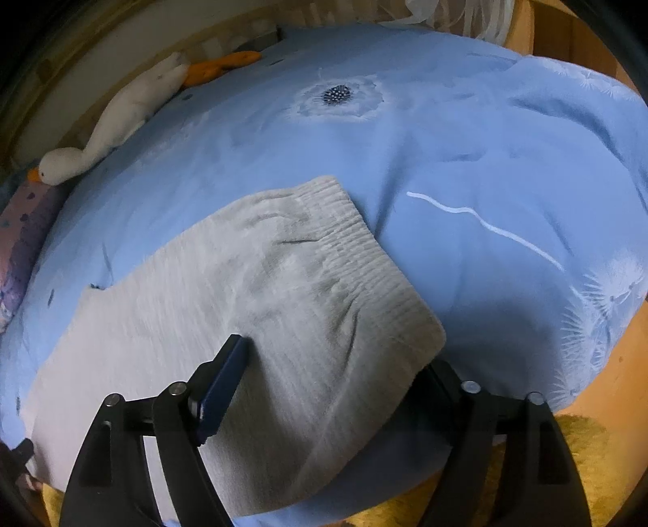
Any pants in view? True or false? true
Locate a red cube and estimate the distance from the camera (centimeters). not in this picture
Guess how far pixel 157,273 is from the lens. around 14.9 cm
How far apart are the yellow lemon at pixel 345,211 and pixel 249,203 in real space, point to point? no yellow lemon in this image
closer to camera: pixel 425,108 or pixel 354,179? pixel 354,179
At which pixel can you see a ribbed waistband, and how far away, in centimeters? 364,251, 10.8 cm
